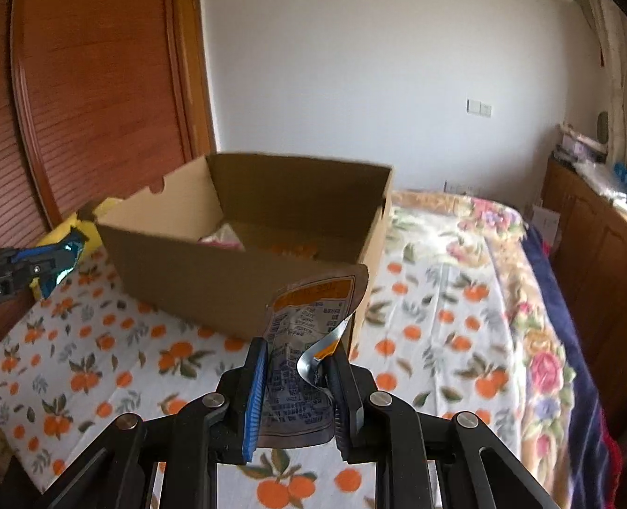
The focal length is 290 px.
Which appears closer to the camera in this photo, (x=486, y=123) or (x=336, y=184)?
(x=336, y=184)

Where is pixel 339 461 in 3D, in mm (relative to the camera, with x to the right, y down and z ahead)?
(23, 160, 182)

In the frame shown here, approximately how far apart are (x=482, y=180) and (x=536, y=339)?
59.33 inches

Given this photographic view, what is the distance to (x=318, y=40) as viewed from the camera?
152.0 cm

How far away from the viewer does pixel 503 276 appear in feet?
2.467

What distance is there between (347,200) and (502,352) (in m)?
0.282

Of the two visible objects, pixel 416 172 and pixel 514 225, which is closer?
pixel 514 225

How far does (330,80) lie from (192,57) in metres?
1.005

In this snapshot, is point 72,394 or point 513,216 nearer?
point 72,394

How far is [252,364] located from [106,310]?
13.37 inches

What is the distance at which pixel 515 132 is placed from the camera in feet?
4.744

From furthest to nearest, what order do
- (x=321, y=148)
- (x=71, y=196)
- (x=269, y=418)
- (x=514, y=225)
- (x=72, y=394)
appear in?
(x=321, y=148)
(x=514, y=225)
(x=71, y=196)
(x=72, y=394)
(x=269, y=418)

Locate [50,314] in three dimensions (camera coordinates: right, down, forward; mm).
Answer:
(-396, 85, 294)

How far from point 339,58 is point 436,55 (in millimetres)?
627

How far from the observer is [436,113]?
158.9 centimetres

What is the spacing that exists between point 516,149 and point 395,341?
1.957 metres

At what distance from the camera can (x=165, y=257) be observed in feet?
0.789

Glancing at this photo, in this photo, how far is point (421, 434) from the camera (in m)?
0.060

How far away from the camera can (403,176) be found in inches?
75.31

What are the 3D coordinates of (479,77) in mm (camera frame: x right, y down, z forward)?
(1059, -1127, 1349)

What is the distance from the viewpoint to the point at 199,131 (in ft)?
6.203

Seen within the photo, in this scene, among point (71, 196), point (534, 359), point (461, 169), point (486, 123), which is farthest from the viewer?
point (461, 169)

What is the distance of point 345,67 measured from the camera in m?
1.592
